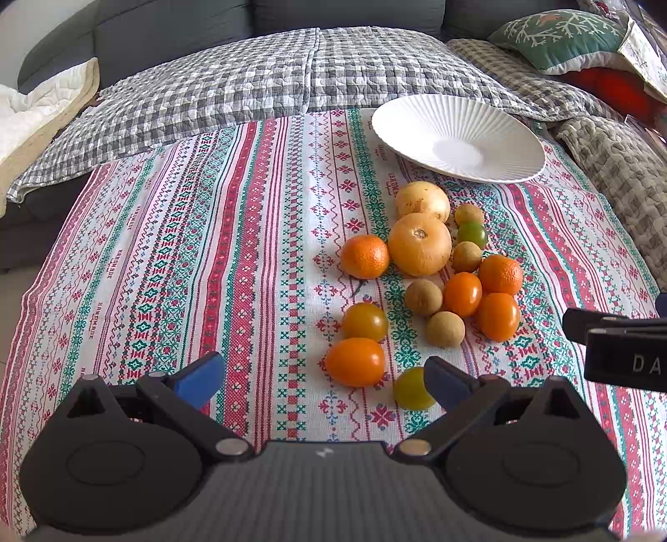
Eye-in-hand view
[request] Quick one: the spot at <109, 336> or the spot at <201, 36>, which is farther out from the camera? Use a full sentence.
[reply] Out of the spot at <201, 36> and the spot at <109, 336>, the one further from the camera is the spot at <201, 36>.
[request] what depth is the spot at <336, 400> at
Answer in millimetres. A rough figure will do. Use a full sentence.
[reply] The spot at <336, 400> has a depth from the camera of 193 millimetres.
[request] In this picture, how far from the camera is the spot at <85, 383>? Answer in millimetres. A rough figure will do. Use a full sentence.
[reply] The photo places the spot at <85, 383> at a depth of 75 millimetres.
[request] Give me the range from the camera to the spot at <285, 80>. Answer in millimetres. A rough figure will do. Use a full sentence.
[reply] From the viewpoint of this photo, the spot at <285, 80> is 389 millimetres away.
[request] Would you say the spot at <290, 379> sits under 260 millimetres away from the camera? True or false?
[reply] True
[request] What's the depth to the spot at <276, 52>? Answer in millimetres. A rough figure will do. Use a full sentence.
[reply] From the lens, the spot at <276, 52> is about 479 millimetres away.
